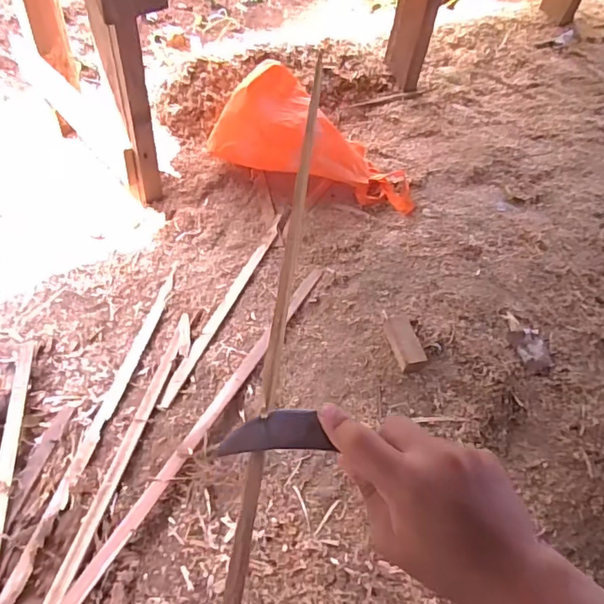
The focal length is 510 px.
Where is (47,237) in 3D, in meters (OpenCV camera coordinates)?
(-0.587, -0.149, 1.184)

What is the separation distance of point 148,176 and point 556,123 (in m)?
1.189

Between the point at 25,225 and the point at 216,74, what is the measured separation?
1.968 ft

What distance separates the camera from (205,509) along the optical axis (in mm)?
729

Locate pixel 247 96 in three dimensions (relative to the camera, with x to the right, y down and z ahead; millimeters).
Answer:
(-122, -457, 1137)

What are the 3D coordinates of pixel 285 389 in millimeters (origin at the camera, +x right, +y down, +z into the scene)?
(-29, 150, 877)

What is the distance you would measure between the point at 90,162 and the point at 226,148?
0.664 metres

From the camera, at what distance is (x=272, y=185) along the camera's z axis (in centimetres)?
121.0

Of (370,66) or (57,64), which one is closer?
(57,64)

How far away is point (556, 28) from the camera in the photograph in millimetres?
1838

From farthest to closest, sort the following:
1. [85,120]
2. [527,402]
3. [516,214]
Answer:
1. [85,120]
2. [516,214]
3. [527,402]

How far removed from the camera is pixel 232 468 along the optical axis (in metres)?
0.769

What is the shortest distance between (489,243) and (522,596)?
0.985 metres

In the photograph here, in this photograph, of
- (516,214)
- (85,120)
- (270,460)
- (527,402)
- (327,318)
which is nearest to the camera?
(270,460)

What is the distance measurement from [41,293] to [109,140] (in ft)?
2.235

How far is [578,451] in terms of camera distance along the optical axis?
83.7 centimetres

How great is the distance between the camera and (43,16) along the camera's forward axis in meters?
1.263

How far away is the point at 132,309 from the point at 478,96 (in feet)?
4.196

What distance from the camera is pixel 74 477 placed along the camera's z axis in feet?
2.446

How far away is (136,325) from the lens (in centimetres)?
95.4

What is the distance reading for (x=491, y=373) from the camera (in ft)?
2.986

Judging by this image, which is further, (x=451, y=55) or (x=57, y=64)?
(x=451, y=55)
